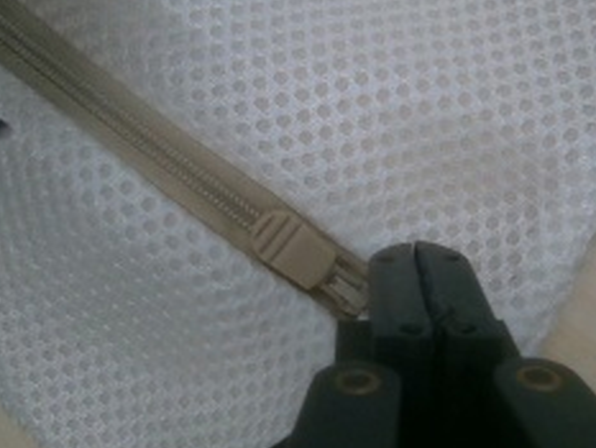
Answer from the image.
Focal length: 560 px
The distance from the camera to point 124,42 comes out to 5.1 inches.
By my estimate, point 213,78 is 4.8 inches from the camera.
The range from the camera to the zipper slider at pixel 292,249 is 4.4 inches.
The distance between the lens and point 292,47 is 4.7 inches.
In camera coordinates, point 290,177 has a depth of 4.5 inches.
The distance between the lens and point 589,185 is 3.9 inches.
By my estimate, point 208,318 is 4.6 inches from the camera.
